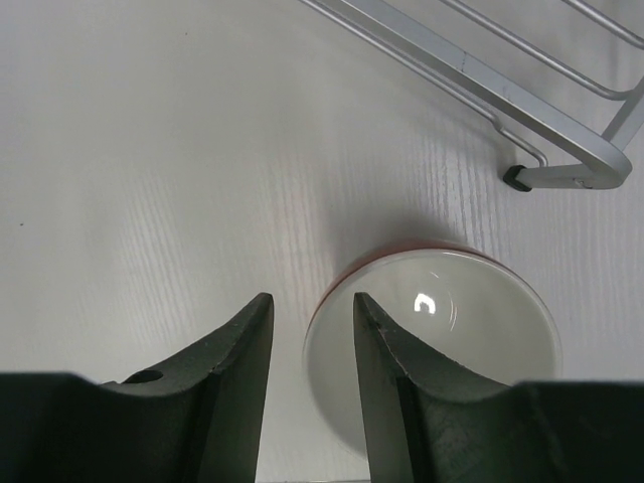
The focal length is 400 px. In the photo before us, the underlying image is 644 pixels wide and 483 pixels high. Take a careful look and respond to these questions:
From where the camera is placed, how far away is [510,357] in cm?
19.5

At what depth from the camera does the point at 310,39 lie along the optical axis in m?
0.220

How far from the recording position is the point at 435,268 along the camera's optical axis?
0.795 ft

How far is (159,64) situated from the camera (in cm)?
23.1

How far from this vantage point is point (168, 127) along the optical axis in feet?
0.783

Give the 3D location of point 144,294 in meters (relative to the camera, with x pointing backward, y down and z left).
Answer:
(-0.265, 0.033, 0.120)

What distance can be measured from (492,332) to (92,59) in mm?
284

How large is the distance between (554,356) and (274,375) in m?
0.172

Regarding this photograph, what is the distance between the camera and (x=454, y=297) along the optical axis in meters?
0.245

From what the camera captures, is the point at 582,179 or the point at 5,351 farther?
the point at 5,351

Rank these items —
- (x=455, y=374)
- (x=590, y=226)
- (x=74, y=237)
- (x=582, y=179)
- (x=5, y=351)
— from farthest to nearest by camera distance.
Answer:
(x=5, y=351)
(x=74, y=237)
(x=590, y=226)
(x=582, y=179)
(x=455, y=374)

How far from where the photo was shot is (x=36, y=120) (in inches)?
9.65

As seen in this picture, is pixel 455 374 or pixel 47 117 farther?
pixel 47 117

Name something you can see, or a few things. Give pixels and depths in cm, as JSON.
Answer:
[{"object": "dish rack", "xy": [465, 66], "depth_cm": 12.7}, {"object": "red mug", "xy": [443, 322], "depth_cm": 25.0}]

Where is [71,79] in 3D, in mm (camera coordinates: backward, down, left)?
(-238, -101, 152)

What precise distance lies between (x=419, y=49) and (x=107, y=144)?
0.203 m

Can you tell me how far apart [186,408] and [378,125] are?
205mm

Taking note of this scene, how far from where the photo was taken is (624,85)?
0.211 m
